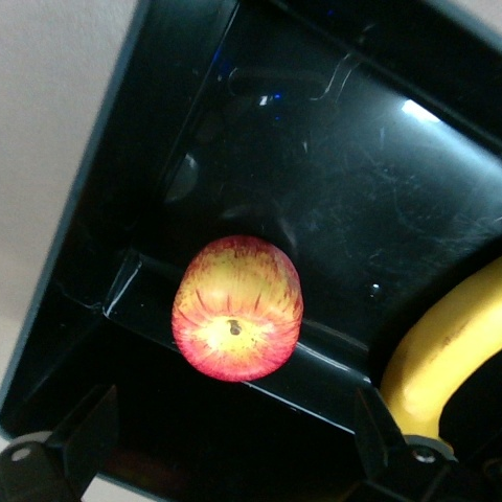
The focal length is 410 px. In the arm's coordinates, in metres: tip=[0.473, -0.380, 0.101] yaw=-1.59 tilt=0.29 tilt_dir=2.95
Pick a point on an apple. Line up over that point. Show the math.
Apple: at (238, 298)
Going straight down, the gripper lands at: (245, 348)
Error right in the picture ~ -0.003 m
Error up in the picture ~ 0.028 m
Picture right, in the arm's axes = (cos(yaw), sin(yaw)) = (cos(-1.59), sin(-1.59)) = (-0.019, -1.000)
Picture up, in the arm's axes = (-sin(yaw), cos(yaw)) = (1.000, -0.019)
Move = error right * picture right + error up * picture up = -0.003 * (-0.019, -1.000) + 0.028 * (1.000, -0.019) = (0.028, 0.002) m
New position = tip + move = (0.473, -0.380) + (0.028, 0.002) = (0.501, -0.378) m
Distance to move = sqrt(0.028**2 + 0.002**2) = 0.028 m
Lined up to begin with (within 0.02 m)? 0.028 >= 0.02, so no
